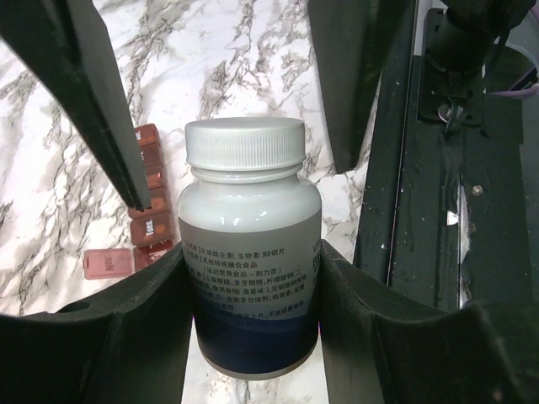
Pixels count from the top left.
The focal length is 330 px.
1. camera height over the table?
around 312 mm
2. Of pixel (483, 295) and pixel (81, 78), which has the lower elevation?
pixel (483, 295)
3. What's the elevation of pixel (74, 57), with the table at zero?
around 264 mm
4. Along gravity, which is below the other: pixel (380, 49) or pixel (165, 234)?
pixel (165, 234)
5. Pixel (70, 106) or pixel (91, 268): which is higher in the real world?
pixel (70, 106)
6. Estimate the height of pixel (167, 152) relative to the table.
around 0 mm
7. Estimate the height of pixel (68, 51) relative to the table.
around 266 mm
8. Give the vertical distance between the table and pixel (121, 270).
around 27 mm
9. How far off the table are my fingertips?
around 170 mm
